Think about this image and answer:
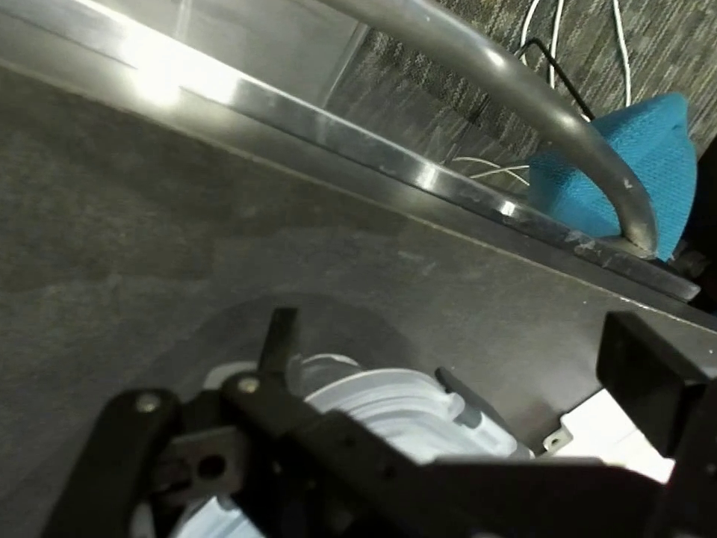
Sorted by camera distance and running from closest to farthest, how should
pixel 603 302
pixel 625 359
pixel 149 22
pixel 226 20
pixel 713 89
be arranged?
1. pixel 625 359
2. pixel 149 22
3. pixel 226 20
4. pixel 603 302
5. pixel 713 89

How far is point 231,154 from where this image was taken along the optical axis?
6.63 inches

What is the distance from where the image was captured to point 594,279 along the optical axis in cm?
31.3

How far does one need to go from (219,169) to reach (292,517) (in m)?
0.110

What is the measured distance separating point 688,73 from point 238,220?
179.7 centimetres

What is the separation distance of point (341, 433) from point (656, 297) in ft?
1.214

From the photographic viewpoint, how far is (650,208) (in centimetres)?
42.0

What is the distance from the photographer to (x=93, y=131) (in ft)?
0.483

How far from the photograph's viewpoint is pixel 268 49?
0.238 meters

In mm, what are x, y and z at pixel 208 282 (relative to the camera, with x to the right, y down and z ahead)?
(-53, 5, 194)

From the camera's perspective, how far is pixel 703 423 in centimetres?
9.7

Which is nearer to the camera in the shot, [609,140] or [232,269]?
[232,269]

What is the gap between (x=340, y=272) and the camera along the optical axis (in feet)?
0.716

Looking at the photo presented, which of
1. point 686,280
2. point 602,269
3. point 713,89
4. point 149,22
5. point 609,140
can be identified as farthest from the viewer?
point 713,89

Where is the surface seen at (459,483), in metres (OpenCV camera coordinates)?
(0.016, 0.033, 0.086)

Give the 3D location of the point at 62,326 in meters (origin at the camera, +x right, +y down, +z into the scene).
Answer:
(-0.098, 0.019, 0.181)

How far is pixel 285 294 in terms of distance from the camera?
0.213 m

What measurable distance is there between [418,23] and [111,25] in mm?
143

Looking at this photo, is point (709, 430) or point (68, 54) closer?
point (709, 430)

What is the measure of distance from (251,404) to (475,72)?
24.1cm

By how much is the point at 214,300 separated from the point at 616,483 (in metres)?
0.148

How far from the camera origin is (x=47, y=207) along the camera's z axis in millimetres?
154
